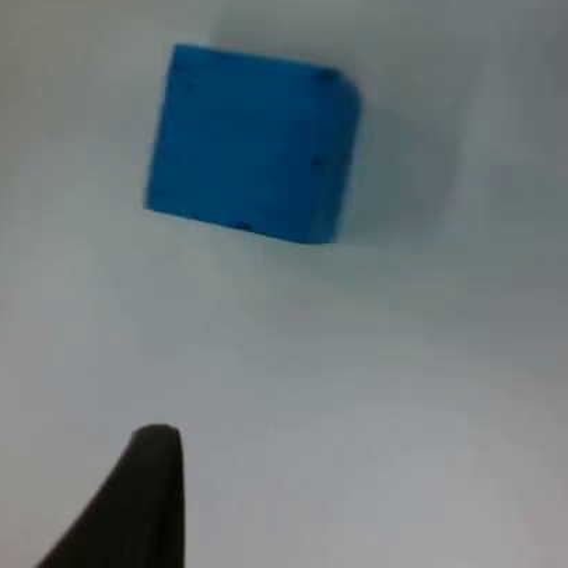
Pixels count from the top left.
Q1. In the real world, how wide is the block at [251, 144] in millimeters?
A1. 64mm

